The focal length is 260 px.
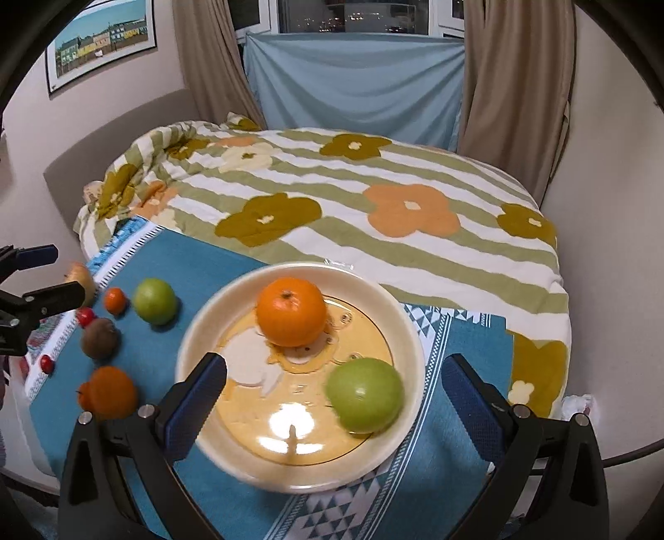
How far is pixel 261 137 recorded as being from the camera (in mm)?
1053

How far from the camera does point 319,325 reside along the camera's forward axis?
0.202 meters

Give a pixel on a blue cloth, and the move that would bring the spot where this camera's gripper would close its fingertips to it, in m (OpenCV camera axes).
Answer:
(353,83), offset (0.111, -1.129, 0.938)

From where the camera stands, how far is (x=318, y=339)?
22.6 centimetres

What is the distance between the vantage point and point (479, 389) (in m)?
0.076

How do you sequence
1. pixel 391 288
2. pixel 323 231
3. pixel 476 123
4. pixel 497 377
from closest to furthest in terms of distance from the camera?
pixel 497 377 → pixel 391 288 → pixel 323 231 → pixel 476 123

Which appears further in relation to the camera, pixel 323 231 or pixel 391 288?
pixel 323 231

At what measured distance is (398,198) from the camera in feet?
2.284

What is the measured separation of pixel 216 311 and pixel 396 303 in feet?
0.540

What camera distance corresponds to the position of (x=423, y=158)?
0.847m

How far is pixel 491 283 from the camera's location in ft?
1.577

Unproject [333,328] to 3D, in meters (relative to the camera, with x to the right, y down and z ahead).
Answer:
(0.000, 0.041, 0.233)

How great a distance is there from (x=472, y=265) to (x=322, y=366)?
47.3 centimetres

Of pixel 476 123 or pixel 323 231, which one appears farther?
pixel 476 123

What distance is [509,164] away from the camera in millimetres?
949

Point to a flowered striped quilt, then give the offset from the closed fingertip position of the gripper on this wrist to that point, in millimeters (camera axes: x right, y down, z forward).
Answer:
[332,207], offset (-3, -246, 545)

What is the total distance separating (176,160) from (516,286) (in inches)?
53.61

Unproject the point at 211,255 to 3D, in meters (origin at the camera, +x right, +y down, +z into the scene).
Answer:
(-0.166, -0.040, 0.320)

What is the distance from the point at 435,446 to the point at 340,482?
0.273ft
